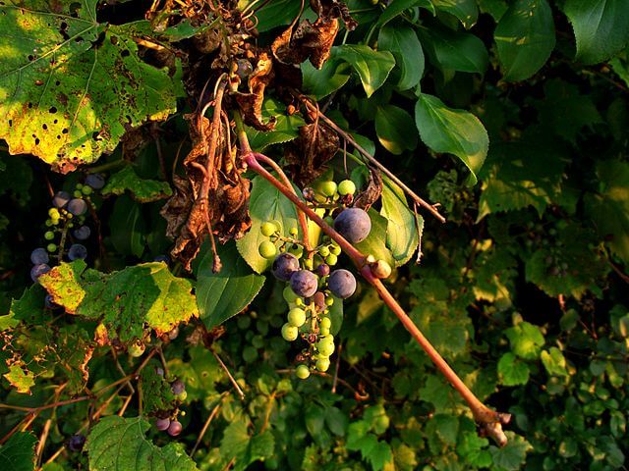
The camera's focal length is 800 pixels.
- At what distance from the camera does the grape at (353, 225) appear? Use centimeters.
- 31.6 centimeters
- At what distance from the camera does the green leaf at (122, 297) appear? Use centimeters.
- 38.2 centimeters
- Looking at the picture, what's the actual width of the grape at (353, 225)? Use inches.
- 0.6 inches
